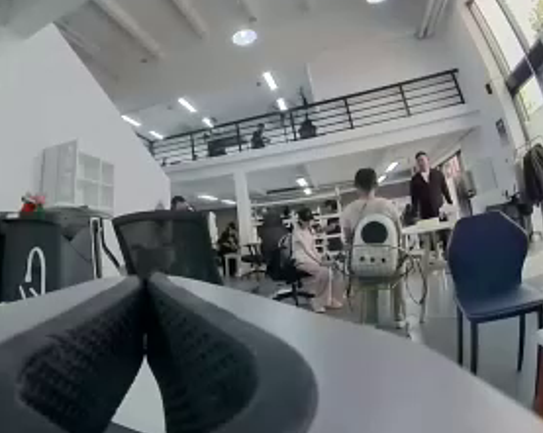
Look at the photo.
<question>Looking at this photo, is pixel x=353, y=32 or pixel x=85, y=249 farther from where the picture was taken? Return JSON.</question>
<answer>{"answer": "pixel x=353, y=32"}</answer>
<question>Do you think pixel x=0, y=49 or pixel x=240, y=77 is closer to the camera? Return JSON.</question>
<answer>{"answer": "pixel x=0, y=49"}</answer>
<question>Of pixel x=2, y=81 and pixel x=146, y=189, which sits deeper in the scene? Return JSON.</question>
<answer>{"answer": "pixel x=146, y=189"}</answer>
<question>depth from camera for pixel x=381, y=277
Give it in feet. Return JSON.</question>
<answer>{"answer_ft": 7.2}</answer>
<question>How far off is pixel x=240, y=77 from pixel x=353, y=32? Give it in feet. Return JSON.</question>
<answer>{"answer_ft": 9.4}</answer>
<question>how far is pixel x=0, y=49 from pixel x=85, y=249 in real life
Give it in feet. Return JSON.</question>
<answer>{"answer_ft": 5.0}</answer>
